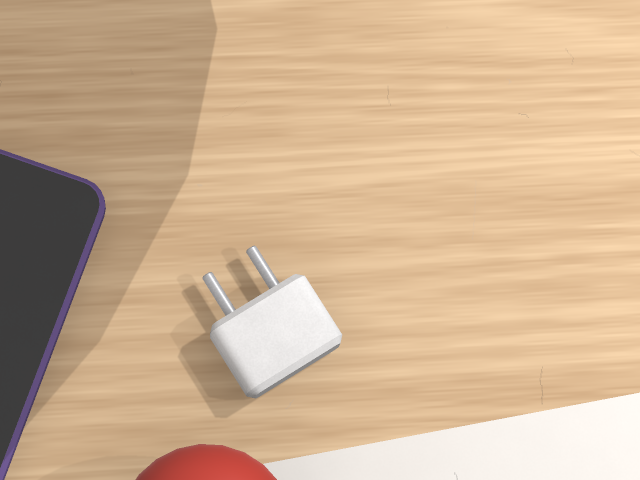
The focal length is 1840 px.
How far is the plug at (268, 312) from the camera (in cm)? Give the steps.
Actual span ≈ 4.1 cm
Edges: (215, 346), (311, 286)
Apparent span = sqrt((311 - 215)^2 + (346 - 286)^2) = 113 px
Depth = focal length * actual span / apparent span = 1840 * 4.1 / 113 = 66.8 cm
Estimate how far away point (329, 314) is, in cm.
67.3
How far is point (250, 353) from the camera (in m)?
0.665
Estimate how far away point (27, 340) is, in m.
0.670
